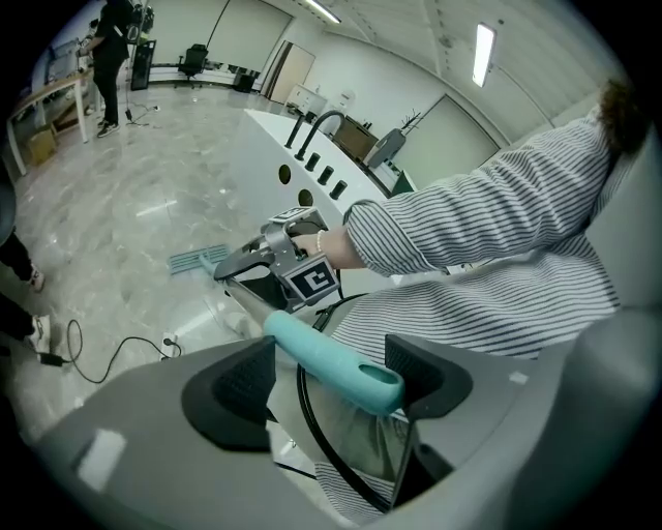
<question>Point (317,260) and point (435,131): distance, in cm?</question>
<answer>392.8 cm</answer>
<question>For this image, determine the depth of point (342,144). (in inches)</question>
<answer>117.2 in</answer>
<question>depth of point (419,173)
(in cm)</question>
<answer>273.9 cm</answer>
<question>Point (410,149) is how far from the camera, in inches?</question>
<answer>103.1 in</answer>
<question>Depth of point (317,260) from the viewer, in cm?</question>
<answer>17.3 cm</answer>
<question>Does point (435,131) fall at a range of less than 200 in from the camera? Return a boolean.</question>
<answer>true</answer>
